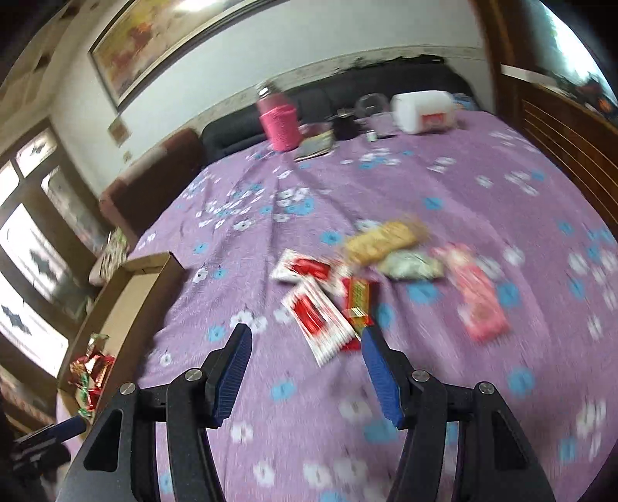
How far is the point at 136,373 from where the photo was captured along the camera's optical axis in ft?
0.724

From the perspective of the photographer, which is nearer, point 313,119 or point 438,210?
point 438,210

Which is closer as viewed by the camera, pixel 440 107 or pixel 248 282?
pixel 248 282

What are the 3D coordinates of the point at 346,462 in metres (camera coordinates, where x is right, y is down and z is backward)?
(0.027, 0.128, -0.114)

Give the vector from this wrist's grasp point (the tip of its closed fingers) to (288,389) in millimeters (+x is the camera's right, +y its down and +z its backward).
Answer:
(-14, 58, -36)

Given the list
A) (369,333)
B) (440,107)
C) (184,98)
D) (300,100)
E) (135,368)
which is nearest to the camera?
(369,333)

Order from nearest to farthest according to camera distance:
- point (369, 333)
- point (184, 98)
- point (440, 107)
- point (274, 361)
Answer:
point (369, 333) < point (274, 361) < point (440, 107) < point (184, 98)

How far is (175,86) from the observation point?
4.236 ft

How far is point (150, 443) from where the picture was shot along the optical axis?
0.152 ft

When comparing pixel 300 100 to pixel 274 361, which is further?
pixel 300 100

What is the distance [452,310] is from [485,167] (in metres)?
0.245

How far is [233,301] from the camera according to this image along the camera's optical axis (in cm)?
24.9

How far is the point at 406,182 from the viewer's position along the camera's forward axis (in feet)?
0.925

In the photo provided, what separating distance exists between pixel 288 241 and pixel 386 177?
16.6 centimetres

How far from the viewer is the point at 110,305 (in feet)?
1.136

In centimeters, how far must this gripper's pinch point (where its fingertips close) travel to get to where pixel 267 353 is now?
8.2

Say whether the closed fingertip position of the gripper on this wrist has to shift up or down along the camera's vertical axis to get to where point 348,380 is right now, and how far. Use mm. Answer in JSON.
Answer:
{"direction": "down", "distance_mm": 46}

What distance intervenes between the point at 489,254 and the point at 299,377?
0.200 meters

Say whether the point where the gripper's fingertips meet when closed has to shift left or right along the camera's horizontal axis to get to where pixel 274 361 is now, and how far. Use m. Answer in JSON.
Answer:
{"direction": "left", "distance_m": 0.027}

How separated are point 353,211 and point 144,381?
0.329 metres

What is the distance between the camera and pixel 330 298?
207mm

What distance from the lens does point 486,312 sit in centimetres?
12.9

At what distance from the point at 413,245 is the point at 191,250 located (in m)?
0.327

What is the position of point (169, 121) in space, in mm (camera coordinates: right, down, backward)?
(-1202, -1289, -1553)

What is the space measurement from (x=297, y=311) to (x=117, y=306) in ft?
1.254

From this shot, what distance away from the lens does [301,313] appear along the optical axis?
194 mm

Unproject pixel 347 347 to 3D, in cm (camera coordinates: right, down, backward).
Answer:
(3.1, 6.0, -16.8)
